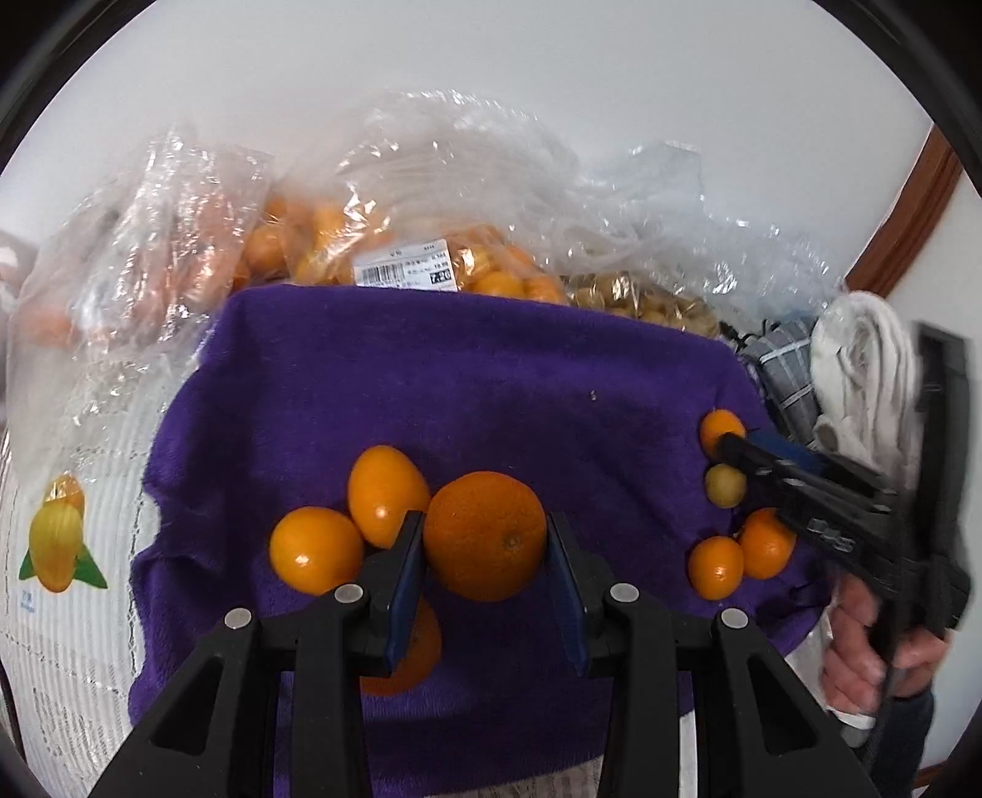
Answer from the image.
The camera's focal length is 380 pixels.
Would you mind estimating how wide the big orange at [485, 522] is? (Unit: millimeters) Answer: 36
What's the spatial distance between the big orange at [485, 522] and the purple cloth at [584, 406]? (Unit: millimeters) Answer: 126
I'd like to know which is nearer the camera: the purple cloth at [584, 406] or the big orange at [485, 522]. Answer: big orange
